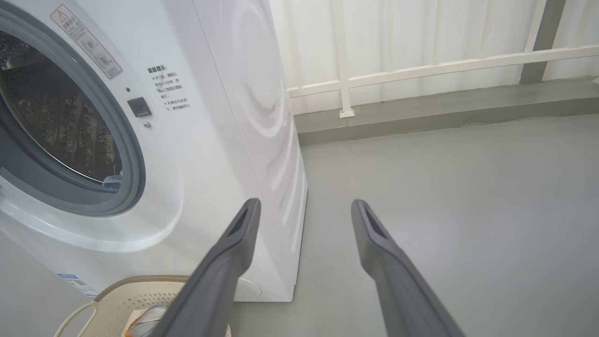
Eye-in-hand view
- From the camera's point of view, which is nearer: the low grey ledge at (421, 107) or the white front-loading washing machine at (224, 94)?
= white front-loading washing machine
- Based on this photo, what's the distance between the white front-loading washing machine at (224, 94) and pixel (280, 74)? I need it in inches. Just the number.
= 13.1
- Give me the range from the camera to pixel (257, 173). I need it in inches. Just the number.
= 14.5
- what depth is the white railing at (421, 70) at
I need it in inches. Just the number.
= 40.0
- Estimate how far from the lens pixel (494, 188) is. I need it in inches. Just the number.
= 26.1
